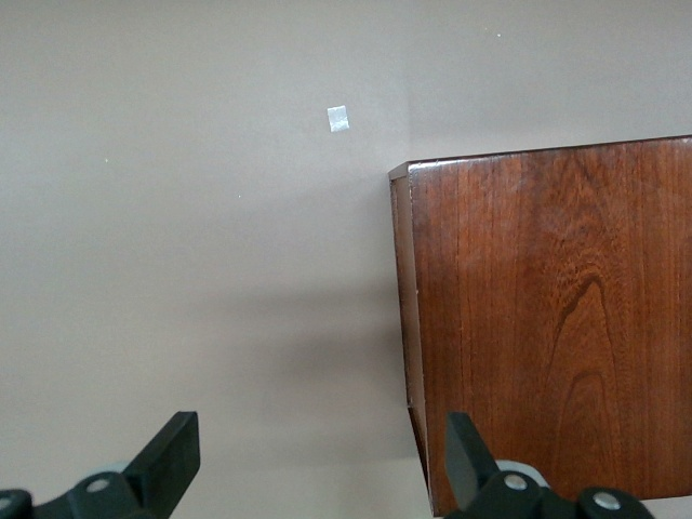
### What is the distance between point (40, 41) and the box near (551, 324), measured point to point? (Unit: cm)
68.0 cm

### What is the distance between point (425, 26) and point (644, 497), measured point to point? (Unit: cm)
57.2 cm

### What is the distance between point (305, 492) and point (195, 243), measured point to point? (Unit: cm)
40.6 cm

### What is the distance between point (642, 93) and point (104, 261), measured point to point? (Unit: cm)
74.9 cm

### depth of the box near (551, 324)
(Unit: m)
0.374 m

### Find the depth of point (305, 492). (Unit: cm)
63.3 cm

